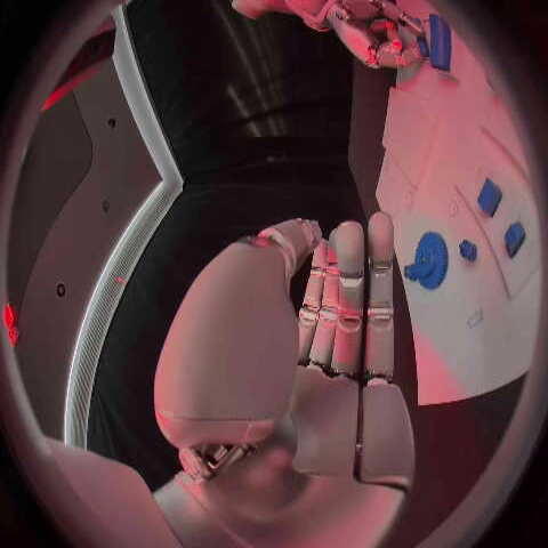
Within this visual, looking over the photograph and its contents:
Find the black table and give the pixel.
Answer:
[218, 227]

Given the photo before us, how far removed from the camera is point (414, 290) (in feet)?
0.61

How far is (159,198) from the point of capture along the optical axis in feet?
3.82
